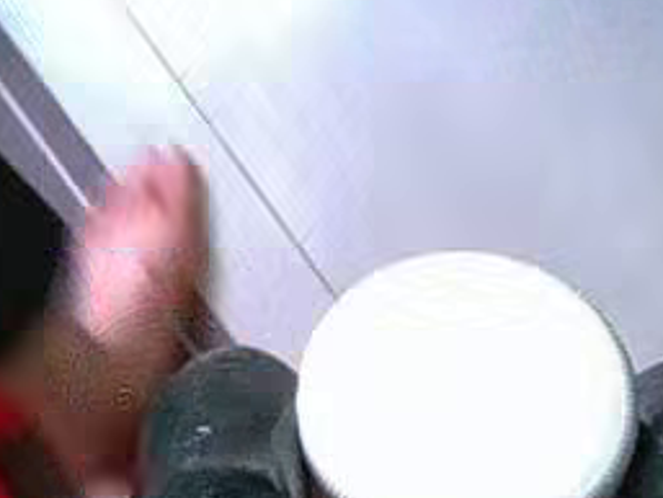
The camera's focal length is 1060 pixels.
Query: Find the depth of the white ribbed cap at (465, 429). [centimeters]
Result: The white ribbed cap at (465, 429) sits about 8.2 cm away.
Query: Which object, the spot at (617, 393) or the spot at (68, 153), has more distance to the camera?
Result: Probably the spot at (68, 153).
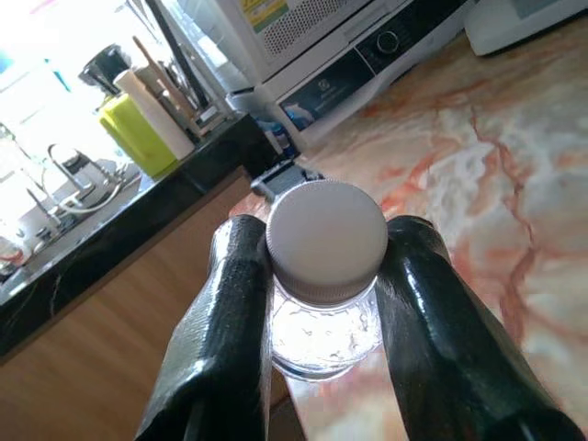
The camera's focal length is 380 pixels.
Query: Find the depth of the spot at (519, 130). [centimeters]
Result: The spot at (519, 130) sits about 40.3 cm away.
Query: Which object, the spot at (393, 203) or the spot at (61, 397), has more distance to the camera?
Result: Probably the spot at (61, 397).
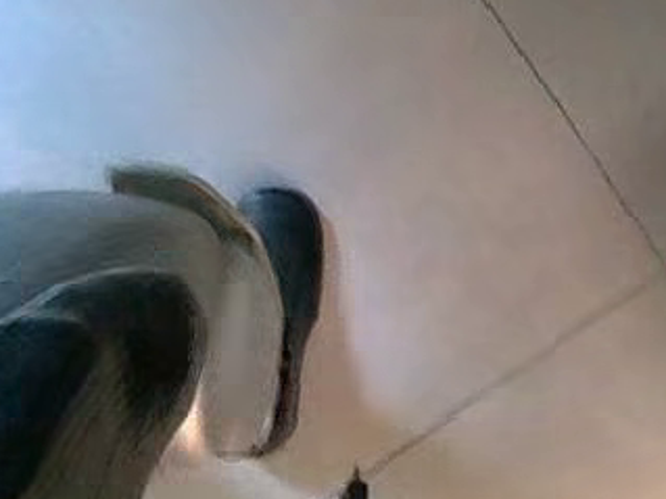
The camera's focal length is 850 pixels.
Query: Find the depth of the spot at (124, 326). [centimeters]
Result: The spot at (124, 326) sits about 8.5 cm away.
